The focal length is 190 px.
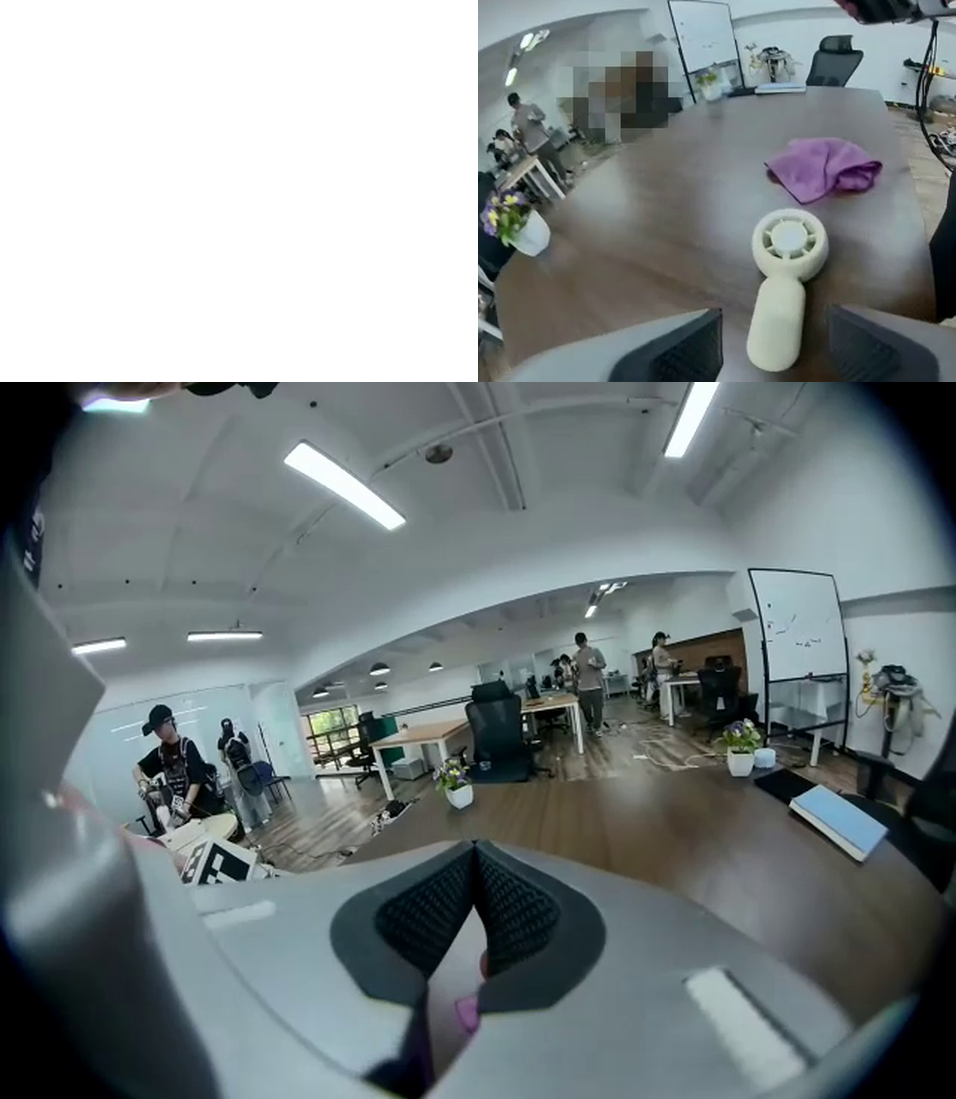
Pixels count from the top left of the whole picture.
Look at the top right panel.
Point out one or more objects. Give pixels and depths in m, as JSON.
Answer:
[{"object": "worktop", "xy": [649, 237], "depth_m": 0.288}, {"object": "cloth", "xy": [821, 165], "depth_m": 0.253}, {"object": "white fan", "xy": [786, 248], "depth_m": 0.154}]

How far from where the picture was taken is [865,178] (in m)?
0.225

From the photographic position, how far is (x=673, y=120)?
2.560ft

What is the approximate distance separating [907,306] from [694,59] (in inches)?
111.73

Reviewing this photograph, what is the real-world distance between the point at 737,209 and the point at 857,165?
0.184 meters

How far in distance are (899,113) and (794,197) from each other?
324.8 centimetres

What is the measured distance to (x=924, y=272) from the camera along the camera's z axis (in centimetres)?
11.2

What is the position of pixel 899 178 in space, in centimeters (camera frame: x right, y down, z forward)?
(27.6, -2.8, 21.8)

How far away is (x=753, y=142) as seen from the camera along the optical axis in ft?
1.415

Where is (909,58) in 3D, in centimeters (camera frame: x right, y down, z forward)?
(244.7, -201.4, 159.2)

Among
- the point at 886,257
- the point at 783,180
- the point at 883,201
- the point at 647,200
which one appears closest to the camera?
the point at 886,257

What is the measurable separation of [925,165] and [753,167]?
1.941m

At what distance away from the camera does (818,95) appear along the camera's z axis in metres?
0.634

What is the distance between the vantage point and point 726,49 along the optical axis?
268.4 cm

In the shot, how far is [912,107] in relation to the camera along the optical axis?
190.4 cm

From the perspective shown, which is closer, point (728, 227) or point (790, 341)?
point (790, 341)

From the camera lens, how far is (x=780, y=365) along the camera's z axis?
0.096 meters
